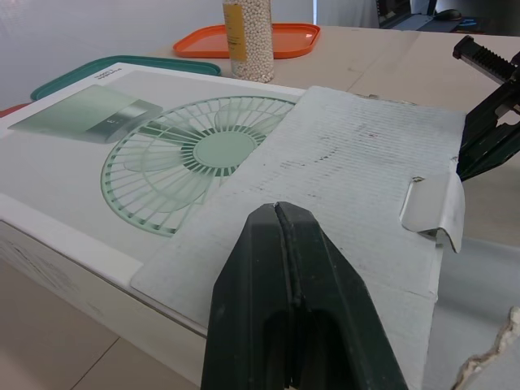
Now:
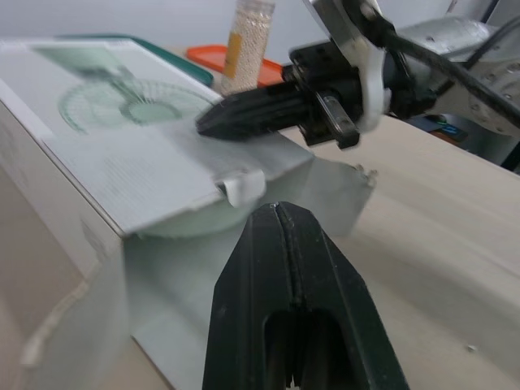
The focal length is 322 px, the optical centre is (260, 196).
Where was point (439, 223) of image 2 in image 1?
out of view
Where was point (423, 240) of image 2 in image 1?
out of view
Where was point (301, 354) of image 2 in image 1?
on the gripper
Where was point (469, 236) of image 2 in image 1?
out of view
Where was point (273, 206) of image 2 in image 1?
on the gripper
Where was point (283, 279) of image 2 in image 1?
on the gripper
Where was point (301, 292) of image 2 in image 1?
on the gripper
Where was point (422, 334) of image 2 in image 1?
out of view
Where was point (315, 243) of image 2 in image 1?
on the gripper
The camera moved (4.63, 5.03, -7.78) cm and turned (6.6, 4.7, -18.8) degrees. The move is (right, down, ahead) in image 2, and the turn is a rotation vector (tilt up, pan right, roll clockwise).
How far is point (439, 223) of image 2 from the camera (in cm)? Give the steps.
In image 1: out of view, so can't triangulate
Estimated depth: about 38.9 cm
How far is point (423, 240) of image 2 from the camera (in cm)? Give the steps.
In image 1: out of view, so can't triangulate
Estimated depth: about 35.0 cm
